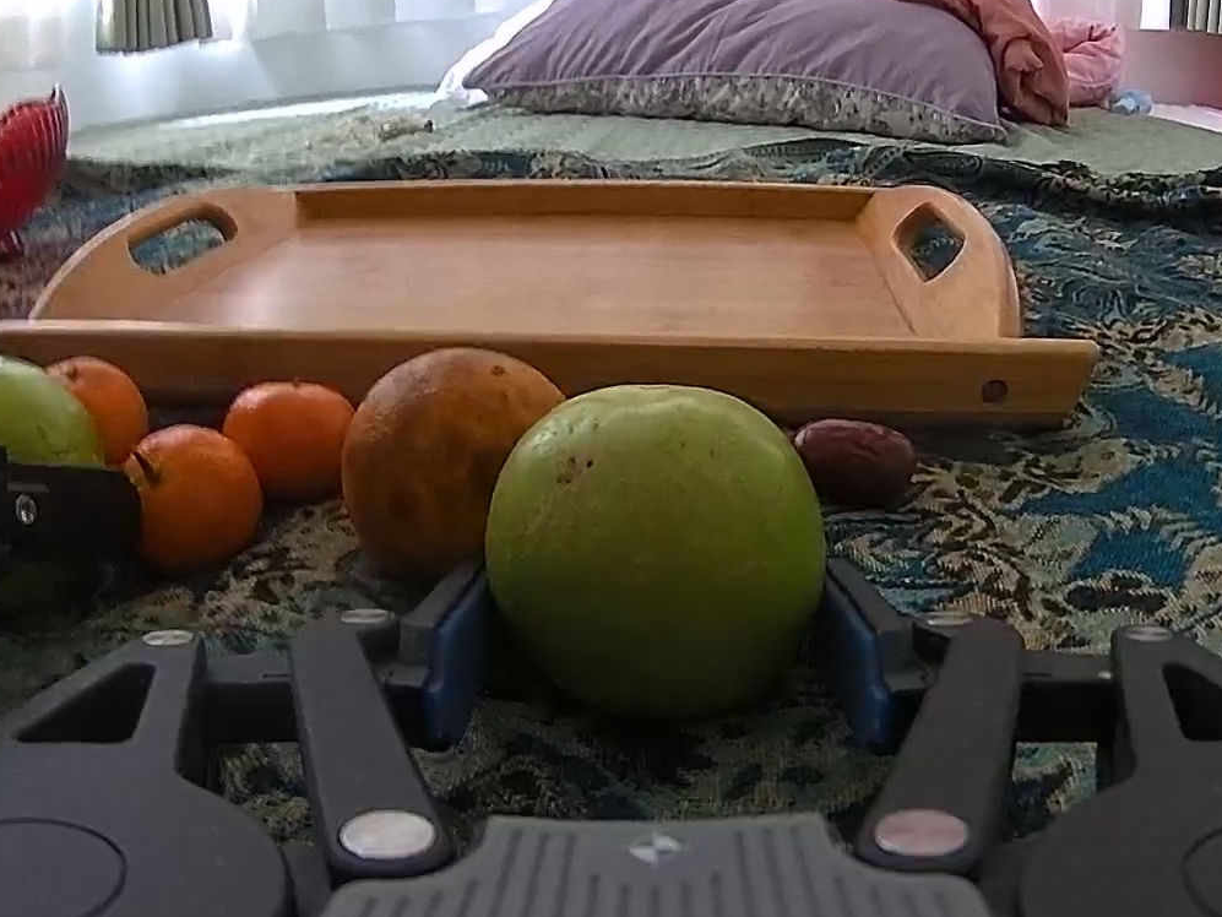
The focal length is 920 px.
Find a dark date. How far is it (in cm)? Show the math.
Position in the image: (854, 461)
Edge pixels: (853, 421), (853, 508)
Span in pixels = 508 - 421 = 87 px
True span ≈ 2.0 cm
Distance from the camera = focal length × true span / span in pixels = 920 × 2.0 / 87 = 21.1 cm
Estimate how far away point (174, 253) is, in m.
0.422
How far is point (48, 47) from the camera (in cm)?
137.4
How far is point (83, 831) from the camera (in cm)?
5.0
